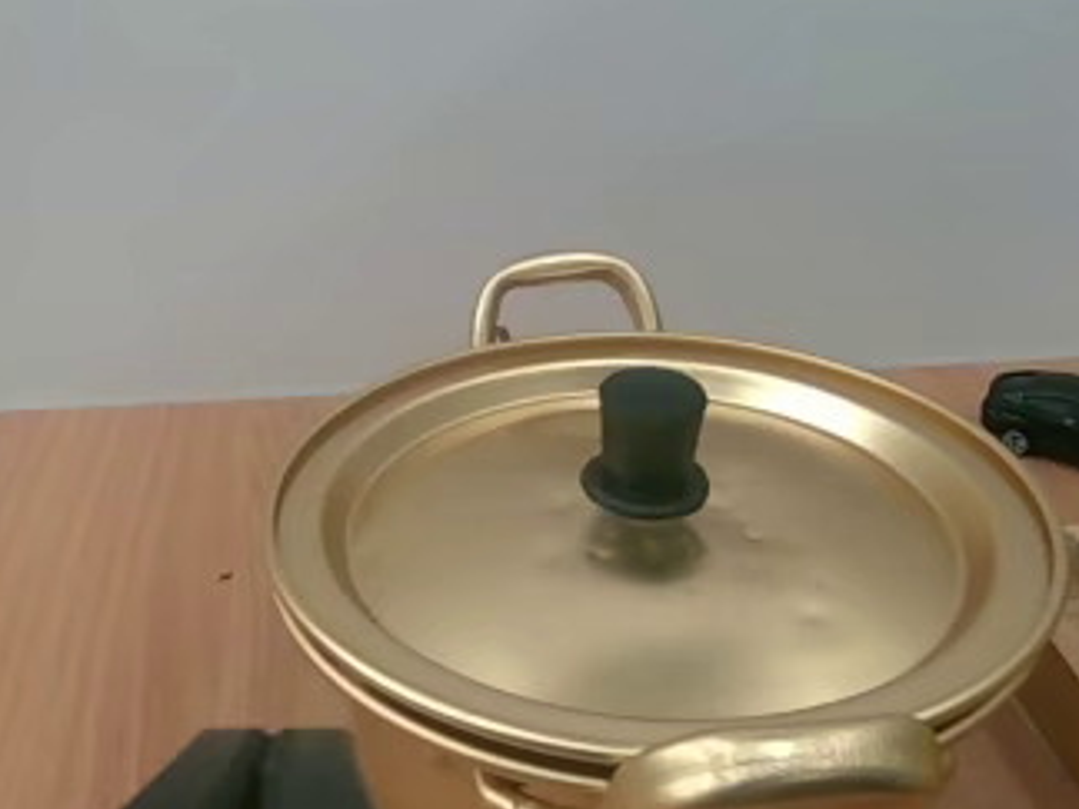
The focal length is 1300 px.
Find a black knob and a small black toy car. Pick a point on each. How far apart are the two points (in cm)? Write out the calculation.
Black knob: at (644, 477), depth ~ 27.6 cm
Small black toy car: at (1074, 421), depth ~ 42.6 cm
Offset in the image plane ~ 17.0 cm
Depth offset = 42.6 - 27.6 = 15.0 cm
Straight-line distance = sqrt(offset in the image plane**2 + depth offset**2) = sqrt(17.0**2 + 15.0**2) = 22.7 cm
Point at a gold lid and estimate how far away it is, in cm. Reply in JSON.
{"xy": [867, 564], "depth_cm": 26.9}
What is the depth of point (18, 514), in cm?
43.3
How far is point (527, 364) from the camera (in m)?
0.353
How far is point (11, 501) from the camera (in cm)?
44.2
